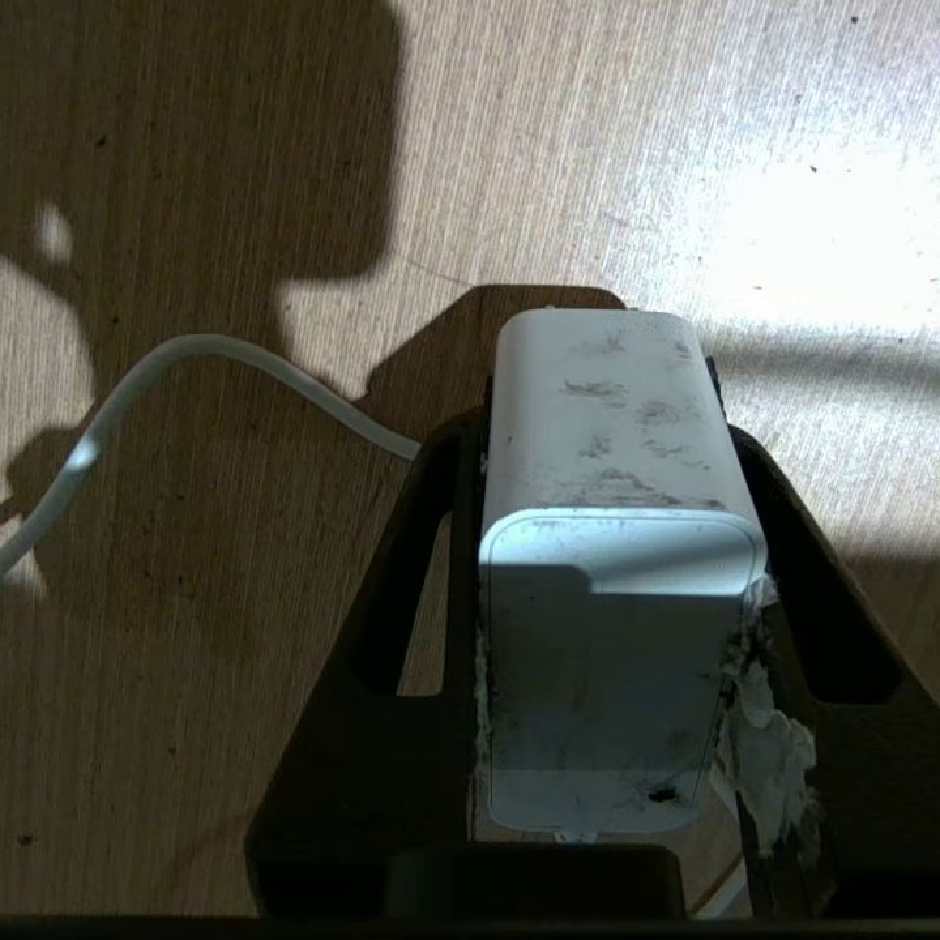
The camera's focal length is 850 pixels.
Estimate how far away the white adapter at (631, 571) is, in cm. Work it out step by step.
Real span ≈ 3.0 cm
Edges: (479, 574), (767, 570)
Span in pixels = sqrt((767 - 479)^2 + (574 - 570)^2) = 288 px
Distance from the camera = focal length * real span / span in pixels = 850 * 3.0 / 288 = 8.9 cm
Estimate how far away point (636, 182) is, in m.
0.13
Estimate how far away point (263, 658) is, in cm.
15.5
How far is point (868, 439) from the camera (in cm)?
14.0
